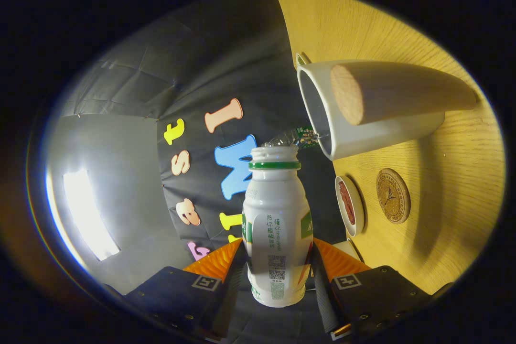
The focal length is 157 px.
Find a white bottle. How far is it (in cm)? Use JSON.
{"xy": [276, 224], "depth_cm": 9.5}
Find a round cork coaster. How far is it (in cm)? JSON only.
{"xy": [392, 195], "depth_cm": 18.3}
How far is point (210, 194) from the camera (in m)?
0.88
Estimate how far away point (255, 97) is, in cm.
75.7
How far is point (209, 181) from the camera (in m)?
0.88
